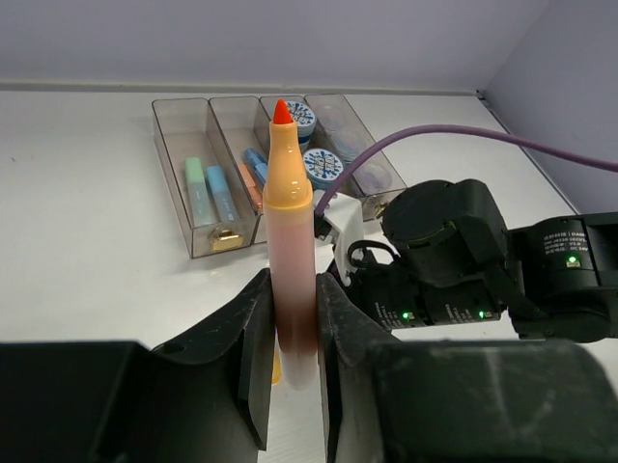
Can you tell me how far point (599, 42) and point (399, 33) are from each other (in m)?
0.385

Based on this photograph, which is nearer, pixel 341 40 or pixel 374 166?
pixel 374 166

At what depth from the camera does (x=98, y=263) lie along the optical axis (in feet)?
1.400

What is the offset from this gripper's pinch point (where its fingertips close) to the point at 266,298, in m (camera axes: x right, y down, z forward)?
(-0.007, 0.002, -0.039)

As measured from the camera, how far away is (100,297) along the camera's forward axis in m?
0.406

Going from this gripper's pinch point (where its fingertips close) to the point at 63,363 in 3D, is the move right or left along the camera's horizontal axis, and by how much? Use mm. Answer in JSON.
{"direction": "left", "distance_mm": 17}

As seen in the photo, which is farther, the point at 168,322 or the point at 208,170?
the point at 208,170

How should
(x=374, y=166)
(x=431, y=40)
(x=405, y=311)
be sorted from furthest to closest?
(x=431, y=40)
(x=374, y=166)
(x=405, y=311)

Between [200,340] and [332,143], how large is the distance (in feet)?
1.718

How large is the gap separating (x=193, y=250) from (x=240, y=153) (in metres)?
0.203

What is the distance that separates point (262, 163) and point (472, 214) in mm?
394

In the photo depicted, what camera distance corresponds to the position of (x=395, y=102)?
0.793 m

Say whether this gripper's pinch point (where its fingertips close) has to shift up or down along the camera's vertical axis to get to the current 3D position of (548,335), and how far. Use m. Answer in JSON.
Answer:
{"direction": "down", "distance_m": 0.049}

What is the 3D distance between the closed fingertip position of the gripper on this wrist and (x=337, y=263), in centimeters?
16.8

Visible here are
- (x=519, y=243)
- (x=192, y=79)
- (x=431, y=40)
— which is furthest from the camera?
(x=431, y=40)

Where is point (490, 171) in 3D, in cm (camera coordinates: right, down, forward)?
(35.4, -13.1, 74.5)

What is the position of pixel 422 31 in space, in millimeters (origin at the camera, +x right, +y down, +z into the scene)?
(224, -416, 756)

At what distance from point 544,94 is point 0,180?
39.43 inches

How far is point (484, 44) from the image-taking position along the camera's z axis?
84.3 centimetres

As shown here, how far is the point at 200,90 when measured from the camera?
668mm

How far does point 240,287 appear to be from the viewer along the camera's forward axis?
0.458 metres

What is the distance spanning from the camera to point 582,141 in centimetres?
77.1

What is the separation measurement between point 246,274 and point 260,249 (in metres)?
0.043

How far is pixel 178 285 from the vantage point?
1.439 feet

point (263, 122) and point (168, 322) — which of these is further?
point (263, 122)

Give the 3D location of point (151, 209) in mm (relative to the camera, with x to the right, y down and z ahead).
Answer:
(-207, -35, 485)

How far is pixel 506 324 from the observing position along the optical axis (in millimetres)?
536
